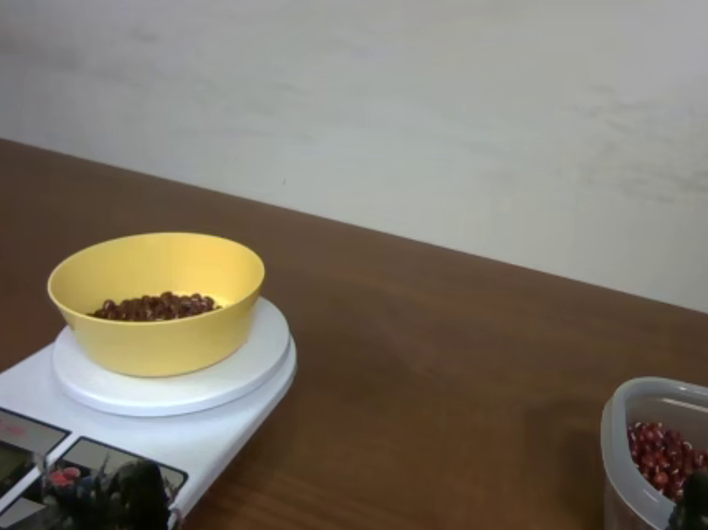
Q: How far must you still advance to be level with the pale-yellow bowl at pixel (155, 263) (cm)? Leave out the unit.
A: 27.3
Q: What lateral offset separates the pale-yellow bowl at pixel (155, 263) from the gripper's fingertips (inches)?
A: left by 7.5
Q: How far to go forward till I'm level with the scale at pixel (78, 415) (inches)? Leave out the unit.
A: 6.7
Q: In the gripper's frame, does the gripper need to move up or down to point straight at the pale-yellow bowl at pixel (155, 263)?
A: down
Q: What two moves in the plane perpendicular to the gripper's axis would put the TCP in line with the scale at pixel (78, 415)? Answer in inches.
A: left by 7.7, then down by 4.4
